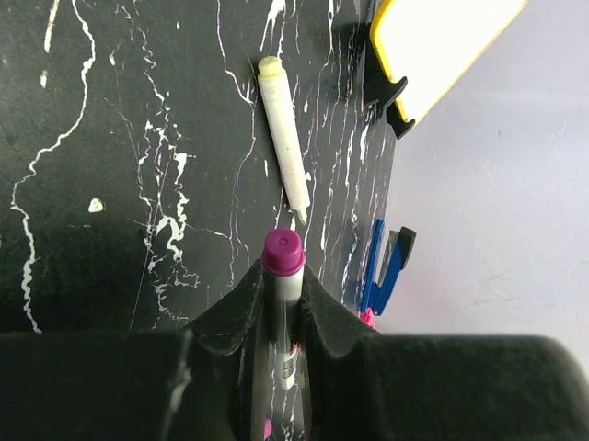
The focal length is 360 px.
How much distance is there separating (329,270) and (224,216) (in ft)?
0.672

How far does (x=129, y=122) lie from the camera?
10.5 centimetres

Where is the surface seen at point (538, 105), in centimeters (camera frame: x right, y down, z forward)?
(37.9, -17.8, 53.8)

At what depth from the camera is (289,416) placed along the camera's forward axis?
317 mm

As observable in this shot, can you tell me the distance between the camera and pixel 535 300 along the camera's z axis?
1.977 ft

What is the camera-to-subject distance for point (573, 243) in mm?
559

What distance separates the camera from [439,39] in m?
0.323

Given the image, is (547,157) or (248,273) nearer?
(248,273)

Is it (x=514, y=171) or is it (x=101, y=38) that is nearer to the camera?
(x=101, y=38)

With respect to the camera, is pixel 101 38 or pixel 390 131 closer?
pixel 101 38

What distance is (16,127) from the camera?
0.078 m

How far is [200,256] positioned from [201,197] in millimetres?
25

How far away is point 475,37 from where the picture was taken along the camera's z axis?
1.292 ft

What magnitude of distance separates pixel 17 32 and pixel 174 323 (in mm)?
105

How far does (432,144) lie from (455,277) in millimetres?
241

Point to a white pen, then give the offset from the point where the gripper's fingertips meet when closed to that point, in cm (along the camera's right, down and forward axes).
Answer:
(286, 349), offset (0.1, 2.8, -1.5)

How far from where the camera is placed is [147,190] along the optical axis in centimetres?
11.6

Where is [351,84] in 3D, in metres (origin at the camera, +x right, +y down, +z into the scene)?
(0.053, -0.118, 0.304)
